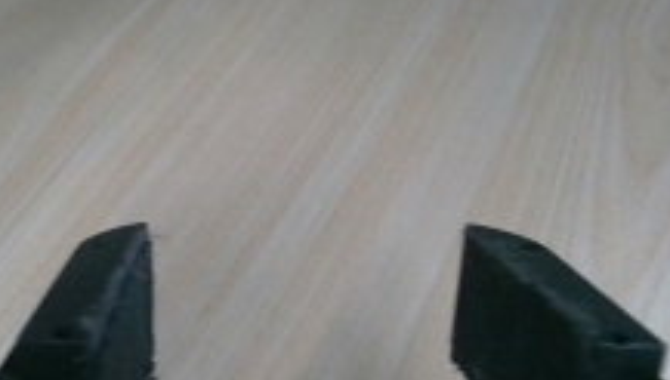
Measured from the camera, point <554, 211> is one hundred eighty-two millimetres away.
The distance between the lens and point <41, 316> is seventy-one millimetres.
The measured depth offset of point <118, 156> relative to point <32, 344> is one hundred seventeen millimetres.
